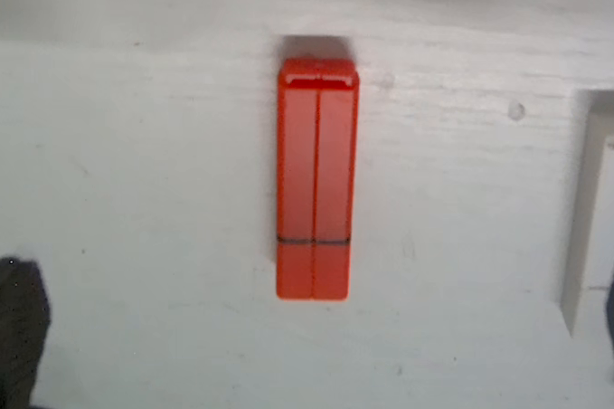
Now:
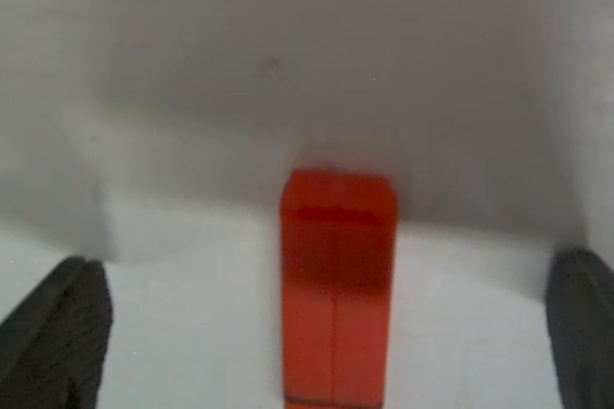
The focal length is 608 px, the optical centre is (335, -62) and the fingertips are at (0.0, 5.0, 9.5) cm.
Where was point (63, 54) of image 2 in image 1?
out of view
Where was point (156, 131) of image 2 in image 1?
[187, 36]
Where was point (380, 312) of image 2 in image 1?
[349, 165]
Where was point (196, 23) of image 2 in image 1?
out of view
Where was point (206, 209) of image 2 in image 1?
[220, 95]
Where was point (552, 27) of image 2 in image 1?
out of view
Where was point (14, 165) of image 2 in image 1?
[73, 69]
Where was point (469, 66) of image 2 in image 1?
out of view
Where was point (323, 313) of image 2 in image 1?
[307, 170]
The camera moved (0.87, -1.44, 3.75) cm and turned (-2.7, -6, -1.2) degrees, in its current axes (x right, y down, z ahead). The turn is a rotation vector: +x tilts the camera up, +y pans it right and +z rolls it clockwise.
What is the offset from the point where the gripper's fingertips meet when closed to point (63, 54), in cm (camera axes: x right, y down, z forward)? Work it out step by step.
In image 1: out of view, so can't triangulate
Estimated depth ≈ 8.5 cm
Right of the camera = (x - centre x) × depth / focal length = (63 - 335) × 8.5 / 608 = -3.8 cm
Down from the camera = (y - centre y) × depth / focal length = (54 - (-62)) × 8.5 / 608 = 1.6 cm
From the fingertips = (right, down, depth) - fingertips = (-3.8, 1.6, 8.5) - (0.0, 5.0, 9.5) = (-3.8, -3.4, -1.0) cm
Between the fingers? no
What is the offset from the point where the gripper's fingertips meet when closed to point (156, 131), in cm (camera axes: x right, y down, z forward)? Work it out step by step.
In image 1: (187, 36)
Lens distortion: small
Corrected for the turn = (187, 36) rotated by (2.7, 6, 1.2) degrees = (252, 3)
Disparity in y = 3 - 131 = -128 px
Pixels from centre = 3 - (-62) = 65 px
Depth = (focal length × move down - pixels from centre × move ahead) / disparity = (608 × (-1.44) - 65 × 3.75) / (-128) = (-875.52 - 243.75) / (-128) = -1119.27 / (-128) = 8.7 cm
Right of the camera ≈ -2.6 cm
Down from the camera ≈ 2.6 cm
From the fingertips = (right, down, depth) - fingertips = (-2.6, 2.6, 8.7) - (0.0, 5.0, 9.5) = (-2.6, -2.4, -0.8) cm
Between the fingers? no
